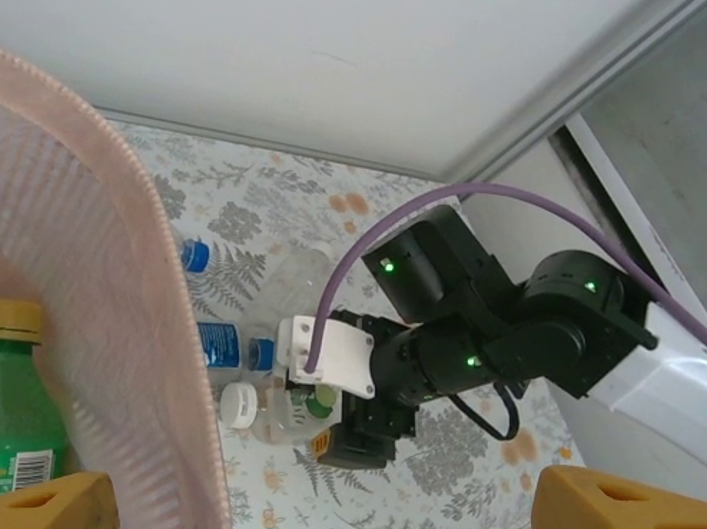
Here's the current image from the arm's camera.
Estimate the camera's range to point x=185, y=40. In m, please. 0.62 m
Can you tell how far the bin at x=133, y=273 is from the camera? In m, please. 0.20 m
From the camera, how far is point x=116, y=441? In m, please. 0.20 m
